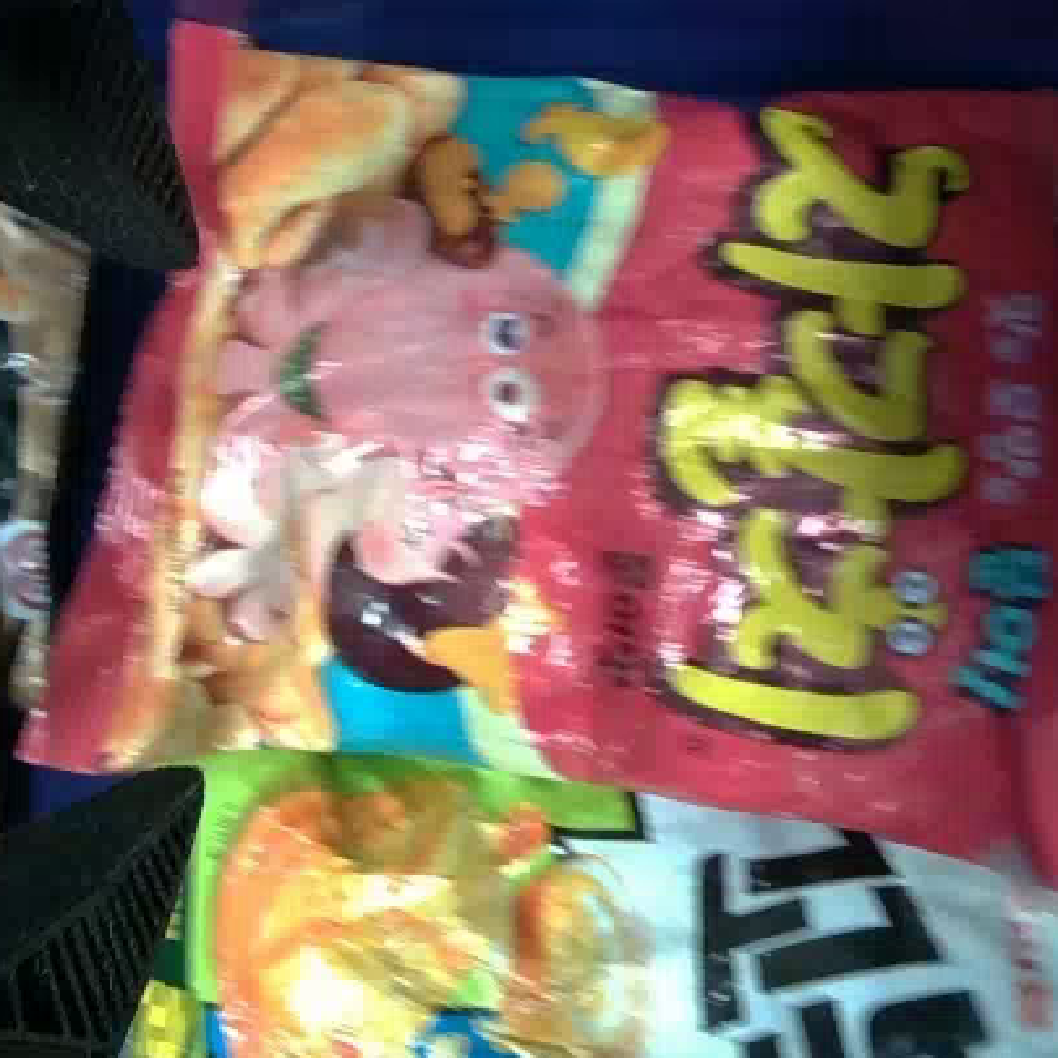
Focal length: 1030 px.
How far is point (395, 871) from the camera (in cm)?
22.4
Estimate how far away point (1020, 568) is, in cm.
19.8
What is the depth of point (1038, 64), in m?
0.23
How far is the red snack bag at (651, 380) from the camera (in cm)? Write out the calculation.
Actual span ≈ 14.2 cm
Edges: (591, 779), (694, 99)
Apparent span = √((694 − 591)² + (779 − 99)²) = 688 px
Distance = focal length × actual span ÷ apparent span = 1030 × 14.2 ÷ 688 = 21.3 cm
